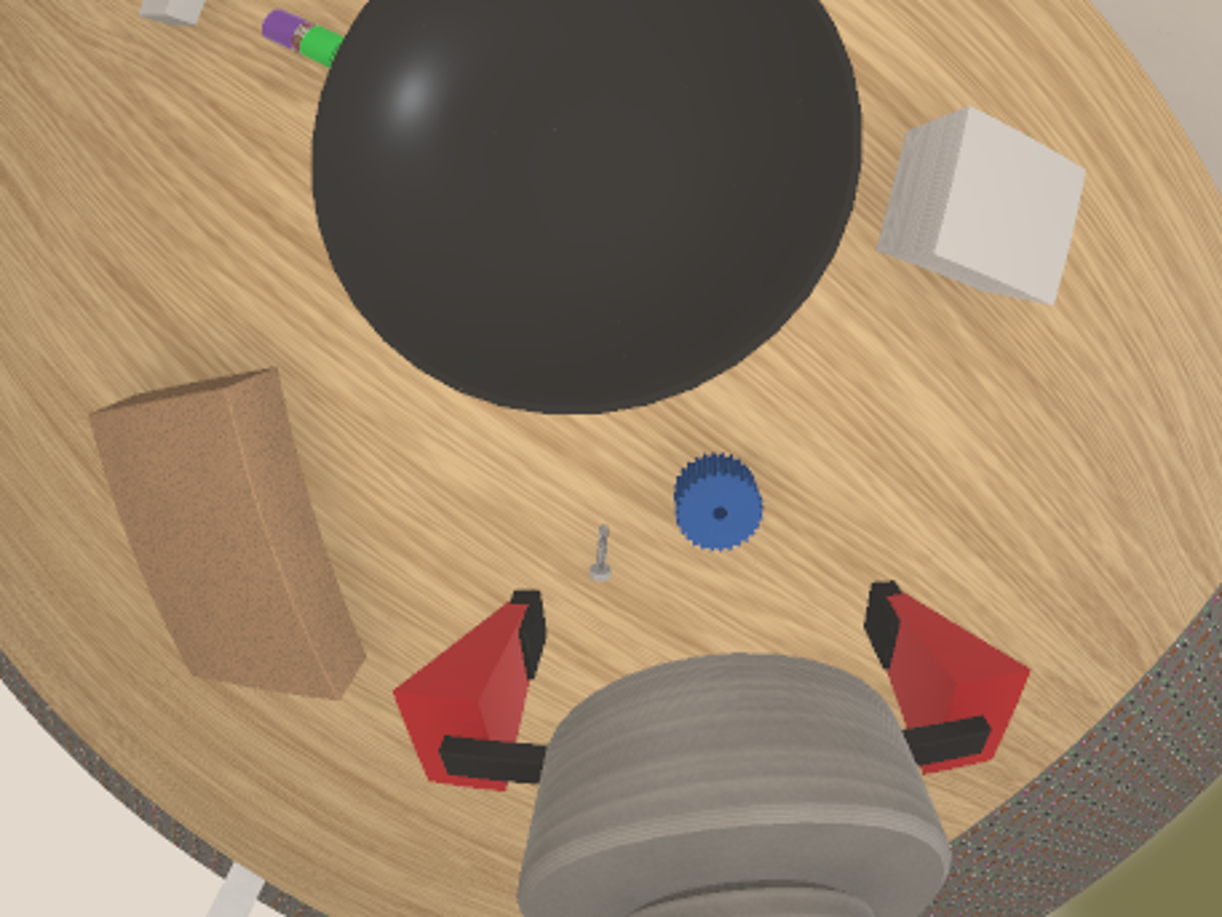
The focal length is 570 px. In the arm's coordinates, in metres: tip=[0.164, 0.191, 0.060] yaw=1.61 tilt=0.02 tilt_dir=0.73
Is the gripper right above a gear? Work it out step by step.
Gear: at (717, 493)
Spot straight below the gripper: (696, 523)
Gap right in the image ~ 0.008 m
Gap up in the image ~ 0.013 m
Image right, in the arm's axes = (cos(yaw), sin(yaw)) = (cos(1.61), sin(1.61)) = (-0.039, 0.999)
Image up, in the arm's axes = (-sin(yaw), cos(yaw)) = (-0.999, -0.039)
Move = gap right * image right + gap up * image up = 0.008 * (-0.039, 0.999) + 0.013 * (-0.999, -0.039) = (-0.013, 0.007) m
Goal = tip + move = (0.164, 0.191) + (-0.013, 0.007) = (0.151, 0.198) m
Length of the move = sqrt((-0.013)**2 + 0.007**2) = 0.015 m
Lined up (within 0.02 m)? 0.015 < 0.02, so yes
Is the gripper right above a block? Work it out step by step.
Block: at (982, 207)
Spot straight below the gripper: (696, 523)
Gap right in the image ~ 0.089 m
Gap up in the image ~ 0.120 m
Image right, in the arm's axes = (cos(yaw), sin(yaw)) = (cos(1.61), sin(1.61)) = (-0.039, 0.999)
Image up, in the arm's axes = (-sin(yaw), cos(yaw)) = (-0.999, -0.039)
Move = gap right * image right + gap up * image up = 0.089 * (-0.039, 0.999) + 0.120 * (-0.999, -0.039) = (-0.123, 0.084) m
Goal = tip + move = (0.164, 0.191) + (-0.123, 0.084) = (0.041, 0.275) m
Length of the move = sqrt((-0.123)**2 + 0.084**2) = 0.149 m
Lined up (within 0.02 m)? 0.149 >= 0.02, so no
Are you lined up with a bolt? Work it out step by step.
Bolt: at (600, 557)
Spot straight below the gripper: (696, 523)
Gap right in the image ~ -0.040 m
Gap up in the image ~ -0.023 m
Image right, in the arm's axes = (cos(yaw), sin(yaw)) = (cos(1.61), sin(1.61)) = (-0.039, 0.999)
Image up, in the arm's axes = (-sin(yaw), cos(yaw)) = (-0.999, -0.039)
Move = gap right * image right + gap up * image up = -0.040 * (-0.039, 0.999) + (-0.023) * (-0.999, -0.039) = (0.025, -0.039) m
Goal = tip + move = (0.164, 0.191) + (0.025, -0.039) = (0.189, 0.152) m
Length of the move = sqrt(0.025**2 + (-0.039)**2) = 0.046 m
Lined up (within 0.02 m)? 0.046 >= 0.02, so no
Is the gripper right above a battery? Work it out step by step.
Battery: at (300, 36)
Spot straight below the gripper: (696, 523)
Gap right in the image ~ -0.156 m
Gap up in the image ~ 0.205 m
Image right, in the arm's axes = (cos(yaw), sin(yaw)) = (cos(1.61), sin(1.61)) = (-0.039, 0.999)
Image up, in the arm's axes = (-sin(yaw), cos(yaw)) = (-0.999, -0.039)
Move = gap right * image right + gap up * image up = -0.156 * (-0.039, 0.999) + 0.205 * (-0.999, -0.039) = (-0.199, -0.164) m
Goal = tip + move = (0.164, 0.191) + (-0.199, -0.164) = (-0.035, 0.027) m
Length of the move = sqrt((-0.199)**2 + (-0.164)**2) = 0.258 m
Lined up (within 0.02 m)? 0.258 >= 0.02, so no
